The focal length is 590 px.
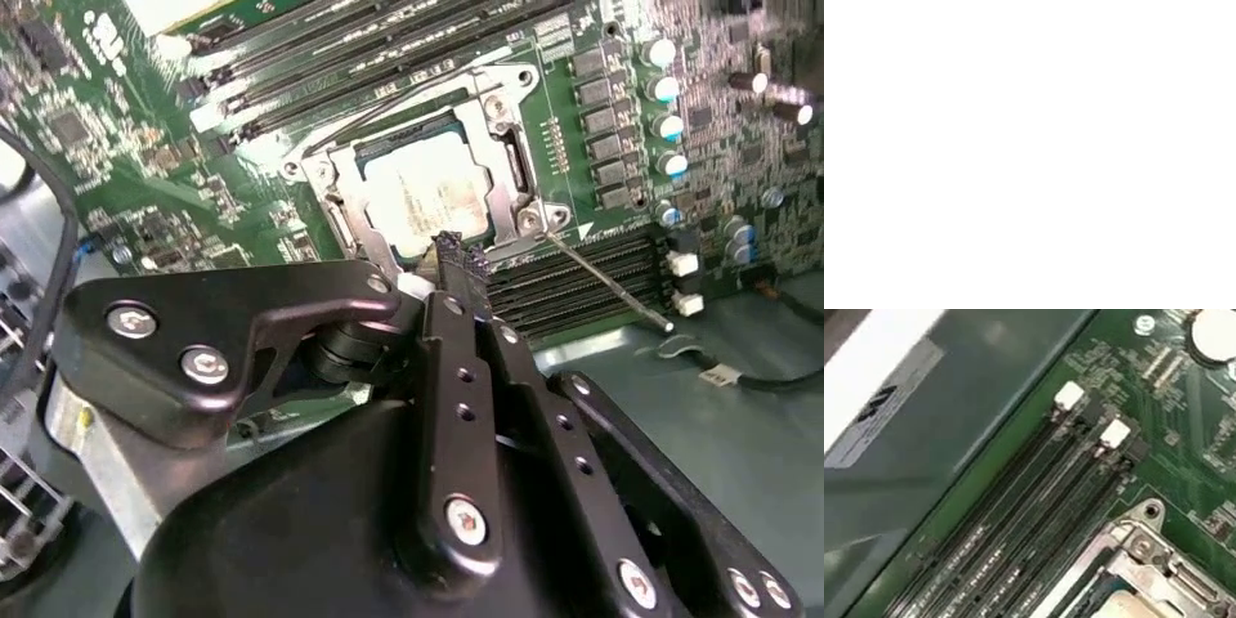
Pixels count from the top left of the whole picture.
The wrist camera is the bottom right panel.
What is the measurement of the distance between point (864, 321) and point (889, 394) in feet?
0.13

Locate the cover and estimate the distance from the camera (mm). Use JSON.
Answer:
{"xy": [1192, 578], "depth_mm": 207}

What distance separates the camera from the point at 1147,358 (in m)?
0.22

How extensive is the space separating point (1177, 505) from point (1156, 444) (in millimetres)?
24

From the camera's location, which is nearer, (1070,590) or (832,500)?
(832,500)

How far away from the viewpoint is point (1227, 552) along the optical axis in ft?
0.70

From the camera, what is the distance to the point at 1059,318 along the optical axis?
18.5 cm

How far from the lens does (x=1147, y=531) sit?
0.694 ft

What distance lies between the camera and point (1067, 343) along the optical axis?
0.714 feet

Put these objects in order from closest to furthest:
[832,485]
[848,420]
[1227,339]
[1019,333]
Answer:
[848,420]
[832,485]
[1019,333]
[1227,339]

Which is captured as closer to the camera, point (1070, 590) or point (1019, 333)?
point (1019, 333)

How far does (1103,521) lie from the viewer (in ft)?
0.71

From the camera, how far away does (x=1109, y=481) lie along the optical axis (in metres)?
0.21

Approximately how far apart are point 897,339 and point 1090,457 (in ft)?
0.49

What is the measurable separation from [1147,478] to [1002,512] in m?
0.06

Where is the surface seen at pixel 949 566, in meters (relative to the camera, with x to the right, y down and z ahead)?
(-0.029, 0.038, 0.219)

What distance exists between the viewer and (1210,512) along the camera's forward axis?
214 millimetres

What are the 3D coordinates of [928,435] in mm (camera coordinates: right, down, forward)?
(-26, -7, 154)
